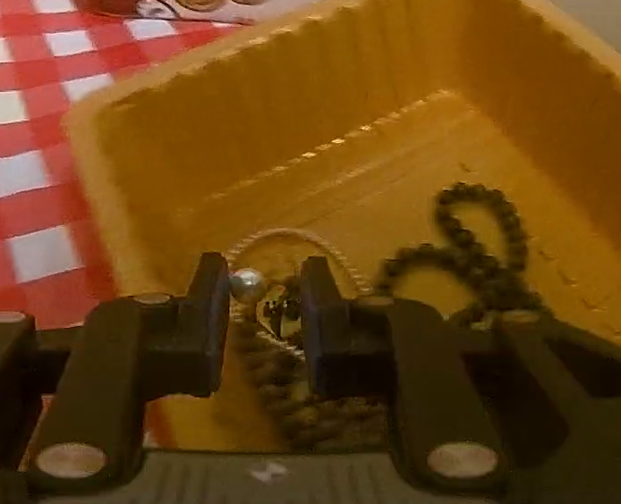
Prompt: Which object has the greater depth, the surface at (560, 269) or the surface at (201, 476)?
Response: the surface at (560, 269)

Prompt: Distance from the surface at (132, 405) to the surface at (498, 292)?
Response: 204 millimetres

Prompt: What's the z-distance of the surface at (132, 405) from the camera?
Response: 75 millimetres

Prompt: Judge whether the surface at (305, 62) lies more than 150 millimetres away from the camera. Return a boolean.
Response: true

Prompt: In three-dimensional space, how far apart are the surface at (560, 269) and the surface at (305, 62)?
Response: 144 millimetres

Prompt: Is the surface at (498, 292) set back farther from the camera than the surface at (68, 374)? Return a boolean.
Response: true

